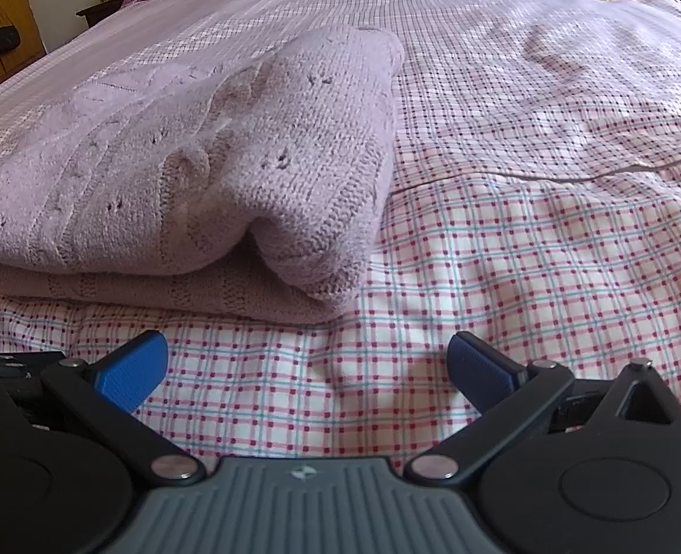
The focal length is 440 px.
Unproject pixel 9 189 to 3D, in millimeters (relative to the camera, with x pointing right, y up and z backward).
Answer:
(-169, 41, -176)

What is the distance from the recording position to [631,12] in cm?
46.9

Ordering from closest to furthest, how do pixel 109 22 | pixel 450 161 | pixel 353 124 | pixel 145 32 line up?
1. pixel 353 124
2. pixel 450 161
3. pixel 145 32
4. pixel 109 22

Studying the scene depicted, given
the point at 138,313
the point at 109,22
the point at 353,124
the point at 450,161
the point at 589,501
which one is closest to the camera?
the point at 589,501

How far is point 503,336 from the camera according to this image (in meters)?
0.150

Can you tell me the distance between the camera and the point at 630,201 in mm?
168

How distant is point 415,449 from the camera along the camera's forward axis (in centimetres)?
13.3

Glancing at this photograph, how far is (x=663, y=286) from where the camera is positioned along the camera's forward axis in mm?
142

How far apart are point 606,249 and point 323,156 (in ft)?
0.397

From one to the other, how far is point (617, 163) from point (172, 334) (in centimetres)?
23.3

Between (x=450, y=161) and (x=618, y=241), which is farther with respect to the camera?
(x=450, y=161)

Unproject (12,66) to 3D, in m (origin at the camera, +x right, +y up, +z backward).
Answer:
(-1.884, 1.176, -1.799)

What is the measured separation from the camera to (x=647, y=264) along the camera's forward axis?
15.0 centimetres

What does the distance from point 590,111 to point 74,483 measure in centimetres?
30.3

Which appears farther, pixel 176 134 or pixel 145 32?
pixel 145 32

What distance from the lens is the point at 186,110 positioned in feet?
0.631

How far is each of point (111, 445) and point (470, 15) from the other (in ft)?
1.759

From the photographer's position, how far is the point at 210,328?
171mm

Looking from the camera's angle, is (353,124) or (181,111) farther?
(181,111)

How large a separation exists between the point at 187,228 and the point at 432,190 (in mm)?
111

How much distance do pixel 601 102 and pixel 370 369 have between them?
0.238 meters

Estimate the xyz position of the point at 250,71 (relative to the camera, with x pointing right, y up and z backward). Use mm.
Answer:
(-40, 92, -181)

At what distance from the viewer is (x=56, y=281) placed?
0.180 m
